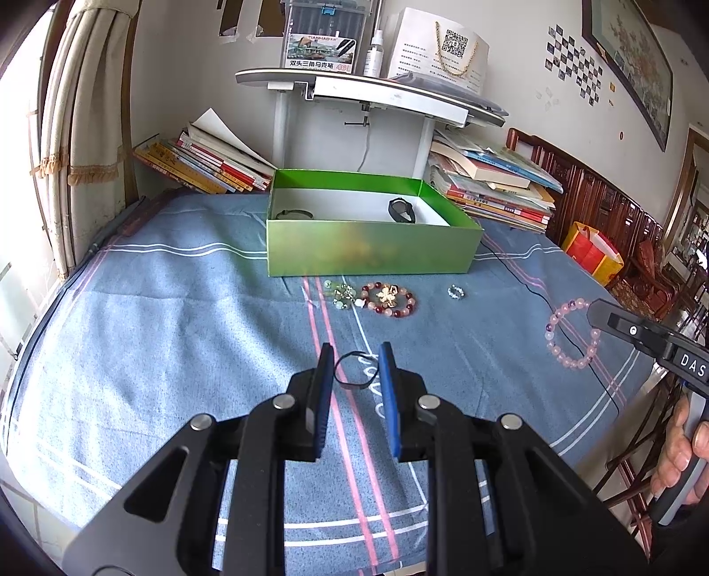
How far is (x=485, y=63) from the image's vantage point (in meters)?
0.434

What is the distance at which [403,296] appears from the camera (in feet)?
1.025

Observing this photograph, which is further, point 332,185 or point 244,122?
point 244,122

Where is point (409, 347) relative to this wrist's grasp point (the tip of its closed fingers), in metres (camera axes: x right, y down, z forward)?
(0.053, 0.029, 0.123)

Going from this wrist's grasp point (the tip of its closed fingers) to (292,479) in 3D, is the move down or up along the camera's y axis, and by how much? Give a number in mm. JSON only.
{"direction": "down", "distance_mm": 96}

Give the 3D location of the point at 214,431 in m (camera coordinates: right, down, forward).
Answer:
(-0.040, 0.043, 0.062)

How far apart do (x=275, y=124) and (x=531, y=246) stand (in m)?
0.603

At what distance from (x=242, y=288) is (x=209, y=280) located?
0.049m

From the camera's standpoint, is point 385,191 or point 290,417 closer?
point 290,417

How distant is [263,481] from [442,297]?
306 mm

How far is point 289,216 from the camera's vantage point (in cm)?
42.9

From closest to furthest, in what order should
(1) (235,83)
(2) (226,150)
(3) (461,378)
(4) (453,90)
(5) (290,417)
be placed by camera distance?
(5) (290,417), (3) (461,378), (4) (453,90), (2) (226,150), (1) (235,83)

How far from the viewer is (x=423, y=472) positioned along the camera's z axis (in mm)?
156

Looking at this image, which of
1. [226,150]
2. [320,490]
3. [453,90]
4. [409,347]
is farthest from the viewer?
[226,150]

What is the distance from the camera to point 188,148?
0.395 meters

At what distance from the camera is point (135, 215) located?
366mm

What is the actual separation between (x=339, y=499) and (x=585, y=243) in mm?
1046

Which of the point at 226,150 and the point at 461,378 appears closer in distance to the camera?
the point at 461,378

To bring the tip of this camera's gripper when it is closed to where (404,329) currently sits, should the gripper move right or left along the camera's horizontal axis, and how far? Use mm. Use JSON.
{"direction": "right", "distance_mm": 52}

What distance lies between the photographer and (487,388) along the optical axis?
0.221 meters

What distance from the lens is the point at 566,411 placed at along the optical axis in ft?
0.645

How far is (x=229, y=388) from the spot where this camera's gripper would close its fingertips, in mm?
125

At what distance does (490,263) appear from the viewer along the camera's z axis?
413mm

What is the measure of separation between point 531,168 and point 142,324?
2.434ft

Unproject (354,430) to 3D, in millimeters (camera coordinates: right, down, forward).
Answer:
(0, 109, 178)

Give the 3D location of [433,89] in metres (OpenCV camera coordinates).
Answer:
(0.137, -0.332, 0.372)

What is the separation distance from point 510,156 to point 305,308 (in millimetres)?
546
